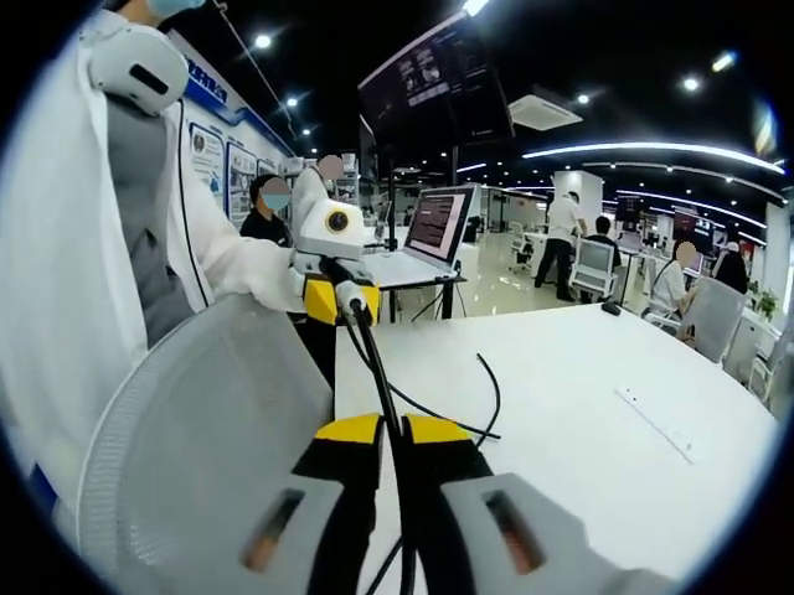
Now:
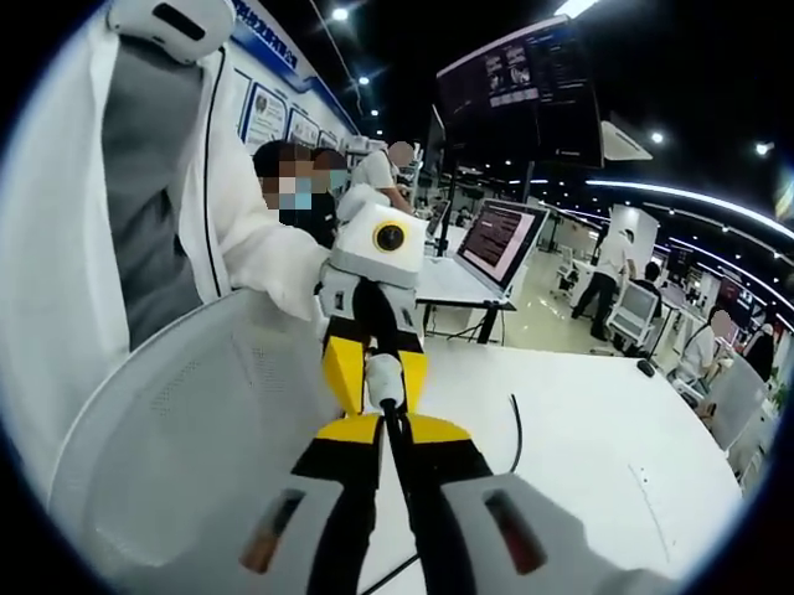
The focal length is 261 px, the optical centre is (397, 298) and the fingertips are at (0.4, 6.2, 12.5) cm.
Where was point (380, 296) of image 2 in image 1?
[339, 267]
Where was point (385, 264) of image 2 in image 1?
[338, 243]
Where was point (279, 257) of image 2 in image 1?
[254, 260]
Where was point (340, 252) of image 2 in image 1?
[303, 238]
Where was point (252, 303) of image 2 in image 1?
[239, 305]
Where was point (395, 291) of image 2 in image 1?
[349, 263]
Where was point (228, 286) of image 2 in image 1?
[214, 298]
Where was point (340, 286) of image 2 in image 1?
[308, 262]
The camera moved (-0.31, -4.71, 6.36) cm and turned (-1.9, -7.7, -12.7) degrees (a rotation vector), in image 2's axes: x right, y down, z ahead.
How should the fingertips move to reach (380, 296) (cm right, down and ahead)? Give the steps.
Same point in image 1: (339, 267)
Lens distortion: small
With the camera's turn undone = (339, 267) rotated by (1.9, 7.7, 12.7) degrees = (383, 251)
Disparity in y = 251 - 296 = -45 px
Pixels from centre = 251 - 298 = -47 px
Depth = (focal length · move down - pixels from centre · move ahead) / disparity = (261 · (-4.71) - (-47) · 6.36) / (-45) = (-1229.31 - (-298.92)) / (-45) = -930.39 / (-45) = 20.7 cm
Right of the camera = (x - centre x) · depth / focal length = (380 - 397) · 20.7 / 261 = -1.3 cm
Down from the camera = (y - centre y) · depth / focal length = (296 - 298) · 20.7 / 261 = -0.2 cm
Offset = (right, down, depth) - fingertips = (-1.3, -0.2, 20.7) - (0.4, 6.2, 12.5) = (-1.7, -6.4, 8.2) cm
Is that point where the fingertips would close? no
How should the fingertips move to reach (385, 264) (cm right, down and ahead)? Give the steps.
Same point in image 1: (338, 243)
Lens distortion: too large to triangulate
Depth ≈ 21.5 cm
Right of the camera = (x - centre x) · depth / focal length = (385 - 397) · 21.5 / 261 = -1.0 cm
Down from the camera = (y - centre y) · depth / focal length = (264 - 298) · 21.5 / 261 = -2.8 cm
Offset = (right, down, depth) - fingertips = (-1.0, -2.8, 21.5) - (0.4, 6.2, 12.5) = (-1.4, -9.0, 9.0) cm
Is that point where the fingertips would close? no
